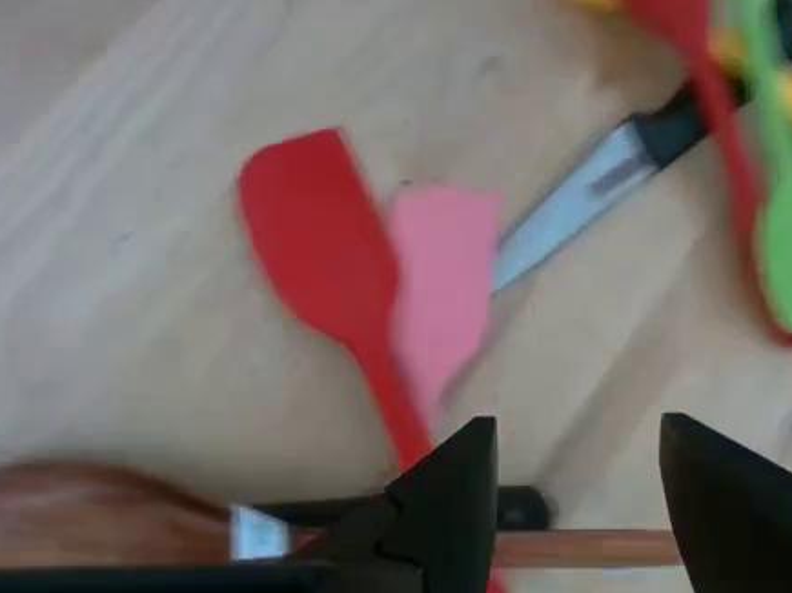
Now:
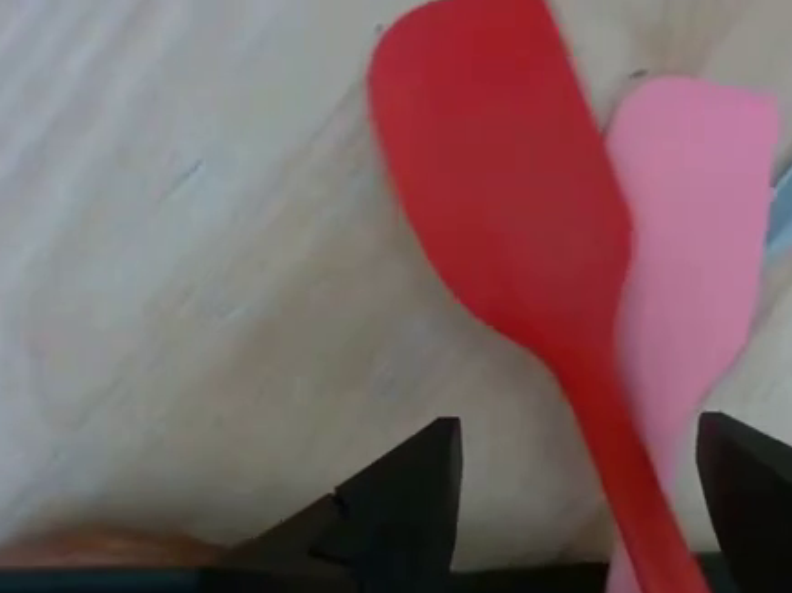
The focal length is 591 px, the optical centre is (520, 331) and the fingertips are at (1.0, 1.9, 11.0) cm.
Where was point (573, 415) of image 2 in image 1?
[366, 380]
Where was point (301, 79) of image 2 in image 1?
[195, 185]
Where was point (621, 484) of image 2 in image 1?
[397, 423]
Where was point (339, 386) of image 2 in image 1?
[218, 368]
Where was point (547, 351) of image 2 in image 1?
[348, 341]
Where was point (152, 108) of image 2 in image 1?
[102, 202]
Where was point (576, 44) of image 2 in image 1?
[364, 164]
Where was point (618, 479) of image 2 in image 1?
[395, 420]
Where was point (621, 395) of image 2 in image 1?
[398, 368]
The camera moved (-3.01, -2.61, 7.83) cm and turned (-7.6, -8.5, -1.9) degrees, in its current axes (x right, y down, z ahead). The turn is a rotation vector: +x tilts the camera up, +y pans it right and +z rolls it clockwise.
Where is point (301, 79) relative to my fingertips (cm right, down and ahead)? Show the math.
Match in image 1: (195, 185)
Lens distortion: small
With the camera's turn undone = (195, 185) rotated by (7.6, 8.5, 1.9) degrees = (297, 102)
Disparity in y = 102 - 79 = 23 px
Pixels from centre = 102 - 331 = -229 px
Depth = (focal length · move down - pixels from centre · move ahead) / disparity = (591 · (-2.61) - (-229) · 7.83) / 23 = (-1542.51 - (-1793.07)) / 23 = 250.56 / 23 = 10.9 cm
Right of the camera = (x - centre x) · depth / focal length = (301 - 520) · 10.9 / 591 = -4.0 cm
Down from the camera = (y - centre y) · depth / focal length = (79 - 331) · 10.9 / 591 = -4.6 cm
Offset = (right, down, depth) - fingertips = (-4.0, -4.6, 10.9) - (1.0, 1.9, 11.0) = (-5.0, -6.5, -0.1) cm
Between the fingers? no
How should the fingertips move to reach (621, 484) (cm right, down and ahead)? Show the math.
Match in image 1: (397, 423)
Lens distortion: small
With the camera's turn undone = (397, 423) rotated by (7.6, 8.5, 1.9) degrees = (486, 340)
Disparity in y = 340 - 484 = -144 px
Pixels from centre = 340 - 331 = 9 px
Depth = (focal length · move down - pixels from centre · move ahead) / disparity = (591 · (-2.61) - 9 · 7.83) / (-144) = (-1542.51 - 70.47) / (-144) = -1612.98 / (-144) = 11.2 cm
Right of the camera = (x - centre x) · depth / focal length = (621 - 520) · 11.2 / 591 = 1.9 cm
Down from the camera = (y - centre y) · depth / focal length = (484 - 331) · 11.2 / 591 = 2.9 cm
Offset = (right, down, depth) - fingertips = (1.9, 2.9, 11.2) - (1.0, 1.9, 11.0) = (0.9, 1.0, 0.2) cm
Between the fingers? maybe
